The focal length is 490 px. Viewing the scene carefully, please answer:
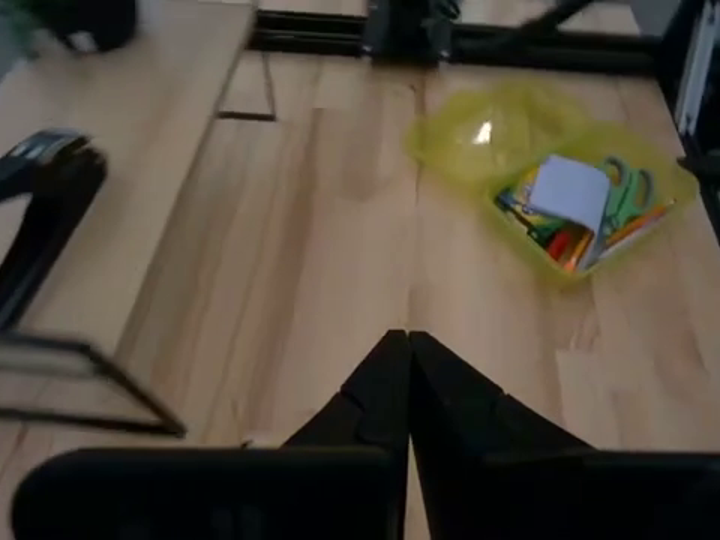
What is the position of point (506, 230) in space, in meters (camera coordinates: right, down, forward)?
(0.154, -0.042, 0.508)

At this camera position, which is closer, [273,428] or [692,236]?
[273,428]

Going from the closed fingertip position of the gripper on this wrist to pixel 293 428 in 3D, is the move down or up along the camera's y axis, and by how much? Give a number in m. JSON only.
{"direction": "down", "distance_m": 0.112}

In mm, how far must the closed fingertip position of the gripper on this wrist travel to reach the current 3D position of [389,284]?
378

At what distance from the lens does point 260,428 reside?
0.406 meters

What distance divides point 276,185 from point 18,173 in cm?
29.3

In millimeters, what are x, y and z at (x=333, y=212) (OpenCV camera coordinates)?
(-29, -63, 537)

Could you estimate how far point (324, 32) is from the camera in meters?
0.714

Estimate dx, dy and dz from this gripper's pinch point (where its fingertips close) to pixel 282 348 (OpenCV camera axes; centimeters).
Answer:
(-8.3, 5.2, 33.8)

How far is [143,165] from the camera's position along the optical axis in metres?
0.378

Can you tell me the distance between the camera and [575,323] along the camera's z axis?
46.4 centimetres

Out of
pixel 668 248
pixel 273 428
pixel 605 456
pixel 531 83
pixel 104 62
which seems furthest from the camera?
pixel 531 83

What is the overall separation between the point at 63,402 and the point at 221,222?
224mm

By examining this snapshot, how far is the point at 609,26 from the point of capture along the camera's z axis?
0.748 m

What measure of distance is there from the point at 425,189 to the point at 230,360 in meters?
0.285

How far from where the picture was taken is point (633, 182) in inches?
21.80

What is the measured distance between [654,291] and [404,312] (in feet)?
0.849

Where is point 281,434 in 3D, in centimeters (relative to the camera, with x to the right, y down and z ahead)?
(-6.5, 13.7, 40.3)

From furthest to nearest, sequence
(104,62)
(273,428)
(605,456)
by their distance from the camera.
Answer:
(104,62)
(273,428)
(605,456)

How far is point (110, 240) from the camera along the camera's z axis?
33.9 centimetres

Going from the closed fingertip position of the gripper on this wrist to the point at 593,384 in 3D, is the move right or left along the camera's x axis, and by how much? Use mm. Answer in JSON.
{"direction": "right", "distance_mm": 198}

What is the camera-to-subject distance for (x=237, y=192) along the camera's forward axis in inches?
21.74

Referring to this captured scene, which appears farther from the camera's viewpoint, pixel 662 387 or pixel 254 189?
pixel 254 189

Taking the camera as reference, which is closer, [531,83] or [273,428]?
[273,428]

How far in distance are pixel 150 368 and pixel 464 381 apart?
0.415 metres

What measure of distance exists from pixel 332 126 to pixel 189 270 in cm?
25.9

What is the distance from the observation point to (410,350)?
0.093 meters
